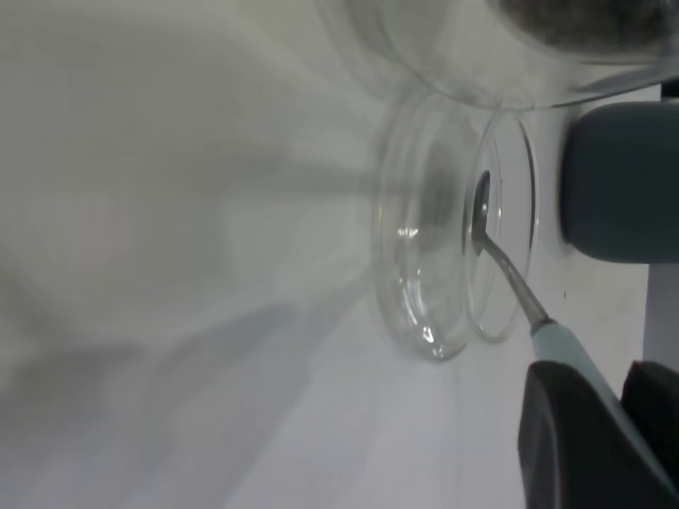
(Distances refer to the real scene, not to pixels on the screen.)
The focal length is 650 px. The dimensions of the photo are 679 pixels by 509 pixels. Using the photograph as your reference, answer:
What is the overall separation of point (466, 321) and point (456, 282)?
0.021 meters

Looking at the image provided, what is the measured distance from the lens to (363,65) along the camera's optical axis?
0.567 feet

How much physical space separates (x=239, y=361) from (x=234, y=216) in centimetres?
3.1

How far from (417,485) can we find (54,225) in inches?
6.47

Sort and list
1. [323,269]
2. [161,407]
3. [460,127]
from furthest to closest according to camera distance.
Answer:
1. [460,127]
2. [323,269]
3. [161,407]

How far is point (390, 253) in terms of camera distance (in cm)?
19.5

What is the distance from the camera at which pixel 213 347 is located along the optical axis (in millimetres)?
130

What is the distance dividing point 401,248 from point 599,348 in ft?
1.307

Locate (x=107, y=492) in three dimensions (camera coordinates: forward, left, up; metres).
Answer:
(0.109, 0.040, -0.038)

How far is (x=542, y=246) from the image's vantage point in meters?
0.350

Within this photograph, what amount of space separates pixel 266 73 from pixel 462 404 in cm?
16.5

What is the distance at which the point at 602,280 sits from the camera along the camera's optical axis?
0.518 meters

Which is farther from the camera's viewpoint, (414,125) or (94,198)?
(414,125)

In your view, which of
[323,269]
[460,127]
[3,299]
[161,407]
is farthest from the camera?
[460,127]

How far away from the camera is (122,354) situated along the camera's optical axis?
0.110m

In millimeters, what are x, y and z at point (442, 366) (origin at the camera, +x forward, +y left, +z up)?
(237, -35, -38)

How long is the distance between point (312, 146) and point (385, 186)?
0.039 metres

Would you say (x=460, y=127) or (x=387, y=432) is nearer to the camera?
(x=387, y=432)

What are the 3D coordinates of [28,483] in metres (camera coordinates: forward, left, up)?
(0.097, 0.047, -0.033)

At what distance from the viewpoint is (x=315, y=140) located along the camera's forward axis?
0.514 feet

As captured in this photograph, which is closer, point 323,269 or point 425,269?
point 323,269

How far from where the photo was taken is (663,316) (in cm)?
156.7

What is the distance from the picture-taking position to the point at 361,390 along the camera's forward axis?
0.185m
